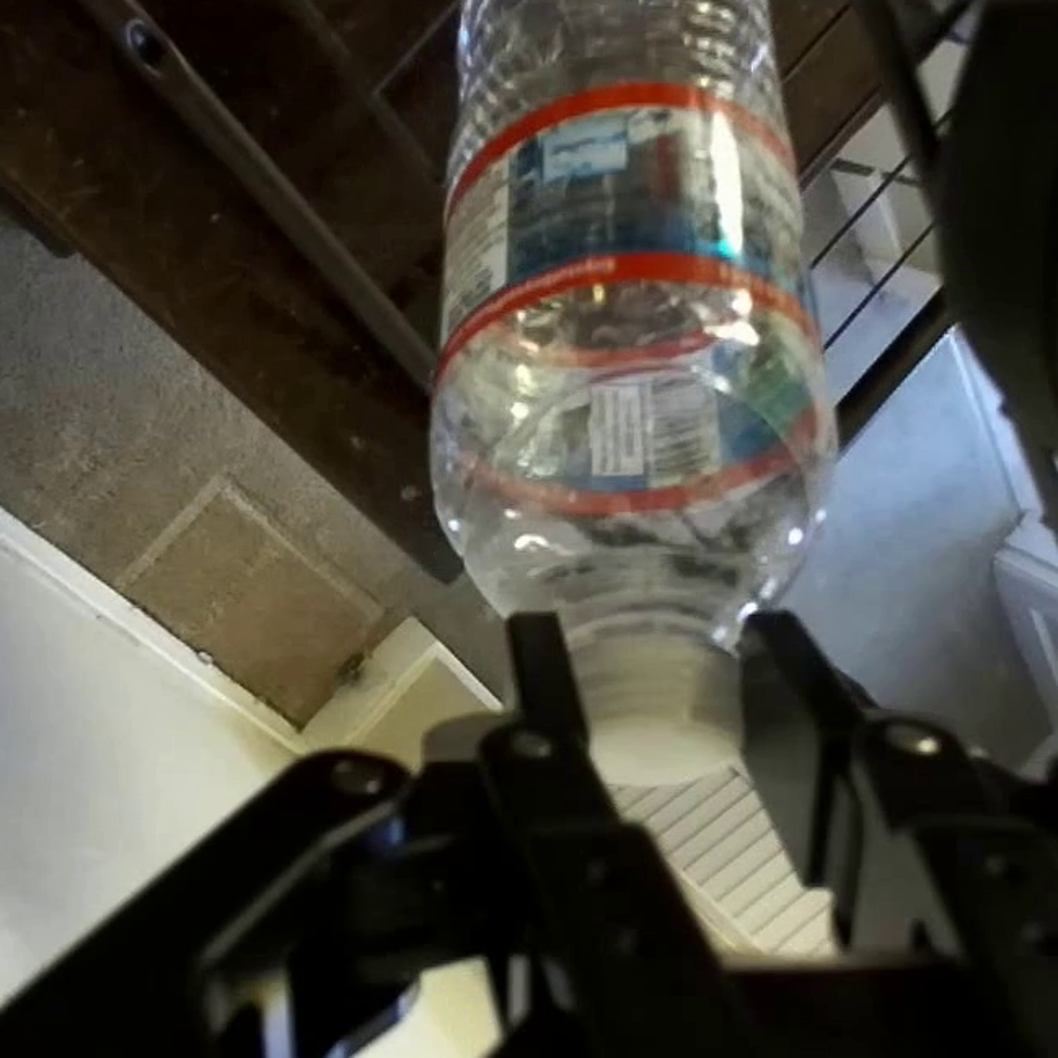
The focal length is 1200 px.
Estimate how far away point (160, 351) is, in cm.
126.6
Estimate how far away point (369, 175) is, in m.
0.447
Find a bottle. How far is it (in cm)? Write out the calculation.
Location: (634, 414)
Endpoints: (441, 361), (823, 386)
Span in the image = sqrt((823 - 441)**2 + (386 - 361)**2) = 383 px
True span ~ 5.8 cm
Depth = focal length * true span / span in the image = 1200 * 5.8 / 383 = 18.2 cm
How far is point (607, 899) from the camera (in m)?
0.094
